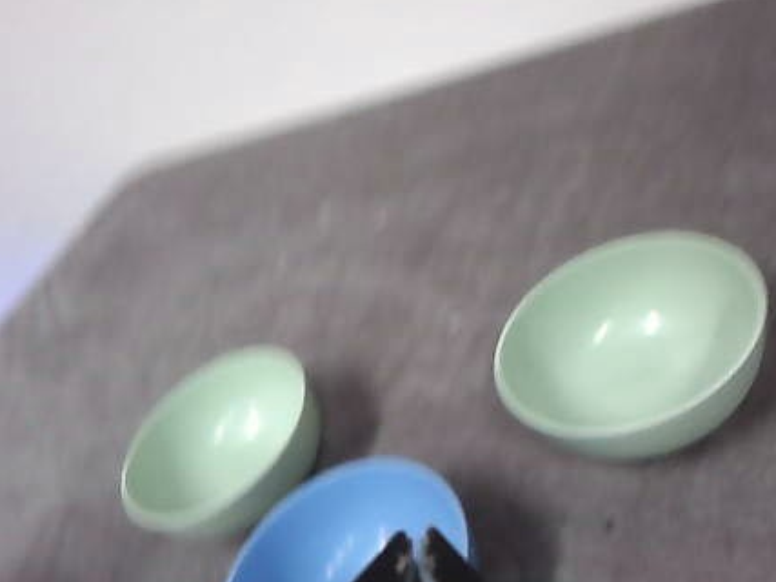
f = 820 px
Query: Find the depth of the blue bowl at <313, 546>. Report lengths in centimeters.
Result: 44.5 cm
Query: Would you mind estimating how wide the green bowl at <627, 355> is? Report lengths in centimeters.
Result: 13.6 cm
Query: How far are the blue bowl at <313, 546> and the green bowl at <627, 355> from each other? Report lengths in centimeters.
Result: 20.5 cm
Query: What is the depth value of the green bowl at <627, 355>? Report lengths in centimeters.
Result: 46.3 cm
